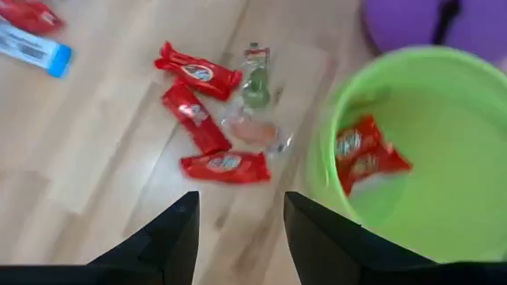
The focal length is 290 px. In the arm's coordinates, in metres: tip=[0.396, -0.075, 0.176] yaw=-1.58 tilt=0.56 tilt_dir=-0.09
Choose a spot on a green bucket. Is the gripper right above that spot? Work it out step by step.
Green bucket: at (431, 91)
Where the gripper would land: (223, 213)
Gap right in the picture ≈ 0.161 m
Gap up in the picture ≈ 0.093 m
Picture right, in the arm's axes = (cos(yaw), sin(yaw)) = (cos(-1.58), sin(-1.58)) = (-0.009, -1.000)
Picture up, in the arm's axes = (-sin(yaw), cos(yaw)) = (1.000, -0.009)
Move = gap right × picture right + gap up × picture up = 0.161 × (-0.009, -1.000) + 0.093 × (1.000, -0.009) = (0.092, -0.162) m
Goal = tip + move = (0.396, -0.075) + (0.092, -0.162) = (0.488, -0.237) m
Length of the move = √(0.092² + (-0.162)²) = 0.186 m
Lined up (within 0.02 m)? 0.186 ≥ 0.02, so no
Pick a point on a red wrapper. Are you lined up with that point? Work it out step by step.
Red wrapper: at (208, 76)
Where the gripper would land: (223, 213)
Gap right in the picture ≈ -0.016 m
Gap up in the picture ≈ 0.136 m
Picture right, in the arm's axes = (cos(yaw), sin(yaw)) = (cos(-1.58), sin(-1.58)) = (-0.009, -1.000)
Picture up, in the arm's axes = (-sin(yaw), cos(yaw)) = (1.000, -0.009)
Move = gap right × picture right + gap up × picture up = -0.016 × (-0.009, -1.000) + 0.136 × (1.000, -0.009) = (0.136, 0.015) m
Goal = tip + move = (0.396, -0.075) + (0.136, 0.015) = (0.532, -0.060) m
Length of the move = √(0.136² + 0.015²) = 0.137 m
Lined up (within 0.02 m)? 0.137 ≥ 0.02, so no
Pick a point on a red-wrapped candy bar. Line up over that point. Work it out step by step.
Red-wrapped candy bar: at (368, 156)
Where the gripper would land: (223, 213)
Gap right in the picture ≈ 0.140 m
Gap up in the picture ≈ 0.054 m
Picture right, in the arm's axes = (cos(yaw), sin(yaw)) = (cos(-1.58), sin(-1.58)) = (-0.009, -1.000)
Picture up, in the arm's axes = (-sin(yaw), cos(yaw)) = (1.000, -0.009)
Move = gap right × picture right + gap up × picture up = 0.140 × (-0.009, -1.000) + 0.054 × (1.000, -0.009) = (0.053, -0.140) m
Goal = tip + move = (0.396, -0.075) + (0.053, -0.140) = (0.449, -0.215) m
Length of the move = √(0.053² + (-0.140)²) = 0.150 m
Lined up before the move (within 0.02 m)? 0.150 ≥ 0.02, so no
